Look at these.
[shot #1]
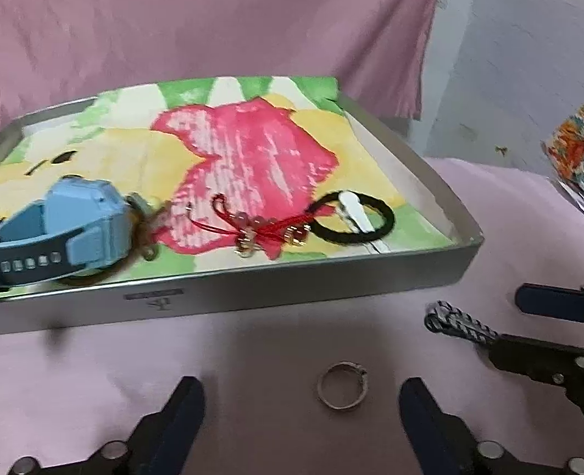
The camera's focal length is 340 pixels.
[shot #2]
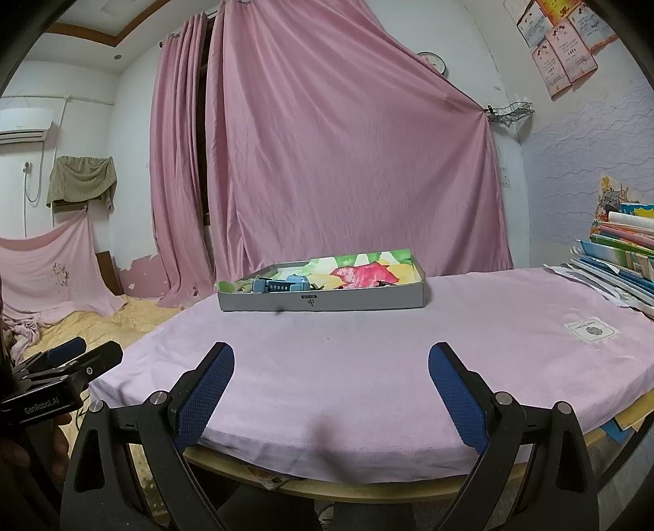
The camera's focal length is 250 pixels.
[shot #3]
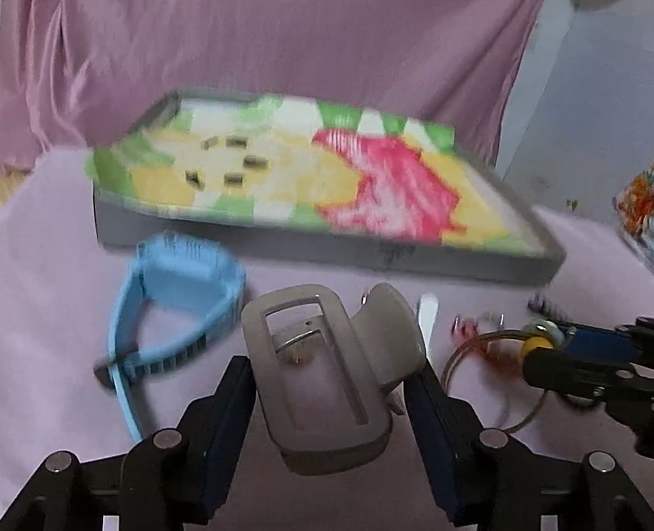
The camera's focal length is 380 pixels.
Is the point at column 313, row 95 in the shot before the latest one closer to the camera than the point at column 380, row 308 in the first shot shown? no
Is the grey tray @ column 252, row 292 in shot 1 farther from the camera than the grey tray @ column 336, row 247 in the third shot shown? no
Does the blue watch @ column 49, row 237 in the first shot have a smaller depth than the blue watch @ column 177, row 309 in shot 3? yes
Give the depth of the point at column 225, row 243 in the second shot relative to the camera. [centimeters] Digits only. 124.3
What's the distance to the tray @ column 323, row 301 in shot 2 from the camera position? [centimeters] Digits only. 36.0
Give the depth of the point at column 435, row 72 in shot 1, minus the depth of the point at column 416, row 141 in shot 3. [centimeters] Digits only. 68.5
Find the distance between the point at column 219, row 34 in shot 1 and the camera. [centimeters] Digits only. 76.8
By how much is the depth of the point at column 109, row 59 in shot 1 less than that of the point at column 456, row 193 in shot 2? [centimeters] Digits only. 37.4
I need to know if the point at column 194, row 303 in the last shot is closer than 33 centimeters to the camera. yes
